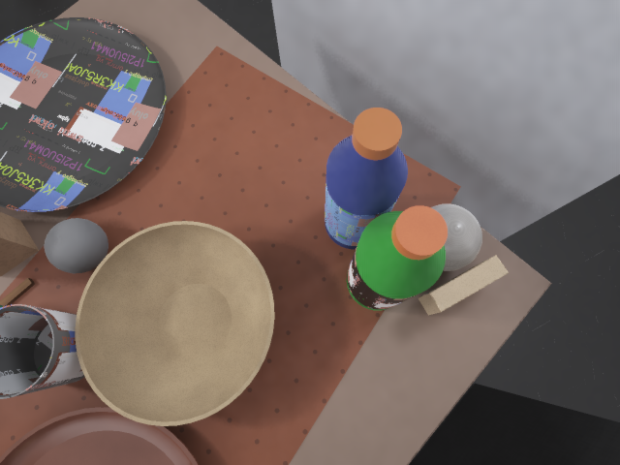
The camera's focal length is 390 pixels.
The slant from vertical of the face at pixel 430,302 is 1 degree.
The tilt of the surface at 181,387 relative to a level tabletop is 42 degrees.
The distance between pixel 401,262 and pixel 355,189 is 6.5 cm.
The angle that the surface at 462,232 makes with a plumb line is 79 degrees.
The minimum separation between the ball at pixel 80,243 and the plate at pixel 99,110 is 2.3 cm.
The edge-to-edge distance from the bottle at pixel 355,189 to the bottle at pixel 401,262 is 0.6 cm.
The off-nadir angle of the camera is 16 degrees.
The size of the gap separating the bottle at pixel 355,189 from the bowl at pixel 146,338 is 7.7 cm.
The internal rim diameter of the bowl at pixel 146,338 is 17.1 cm.
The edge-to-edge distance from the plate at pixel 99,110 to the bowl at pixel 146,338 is 9.2 cm.
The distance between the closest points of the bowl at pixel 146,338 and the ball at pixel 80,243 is 3.0 cm.
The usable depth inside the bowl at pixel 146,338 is 5.8 cm.
